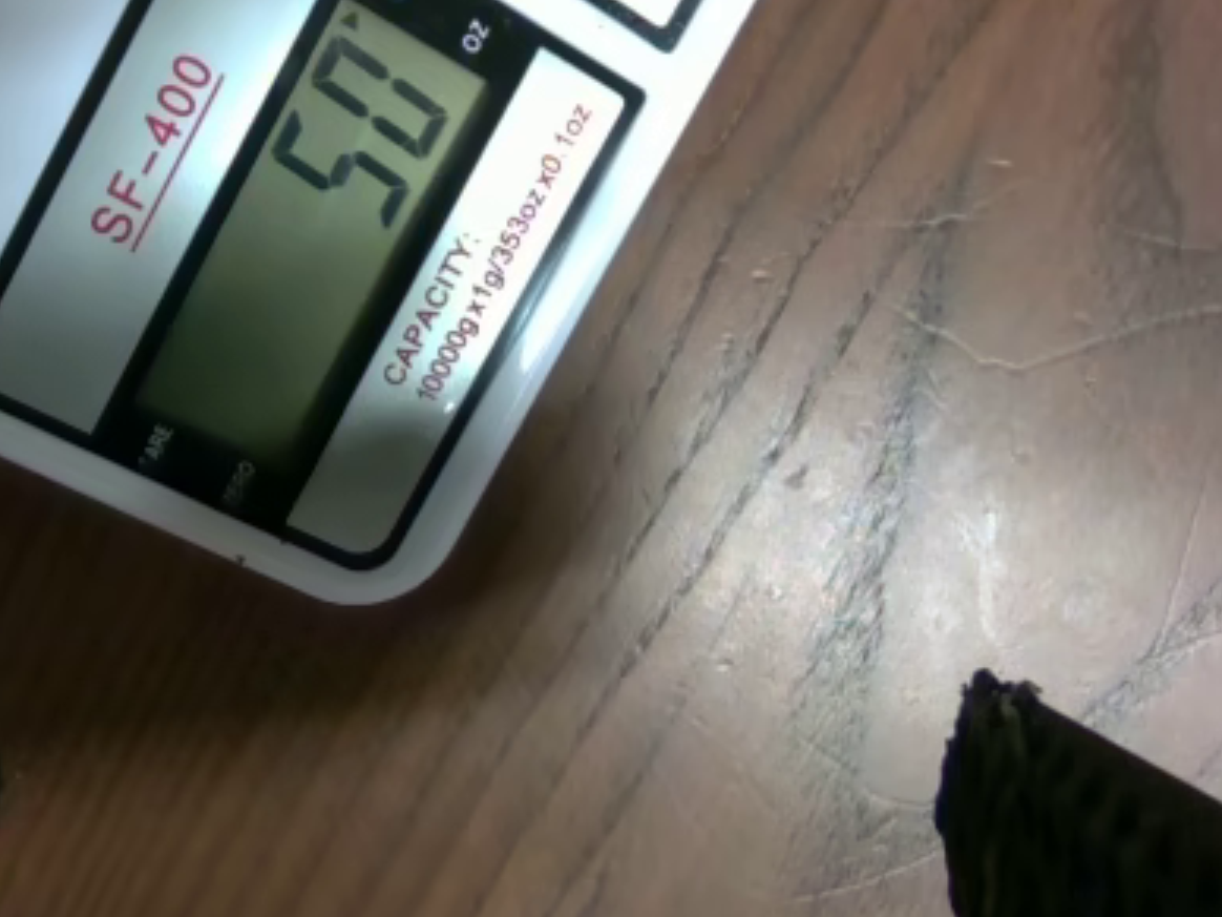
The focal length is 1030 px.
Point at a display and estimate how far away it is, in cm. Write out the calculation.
Position in the image: (376, 115)
Edge pixels: (217, 439), (417, 39)
Apparent span = √((417 - 217)² + (439 - 39)²) = 447 px
Actual span ≈ 5.3 cm
Distance = focal length × actual span / apparent span = 1030 × 5.3 / 447 = 12.2 cm
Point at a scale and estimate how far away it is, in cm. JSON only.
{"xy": [171, 181], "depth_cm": 11.8}
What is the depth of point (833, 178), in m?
0.14
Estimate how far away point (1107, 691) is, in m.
0.16
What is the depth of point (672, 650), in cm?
15.2
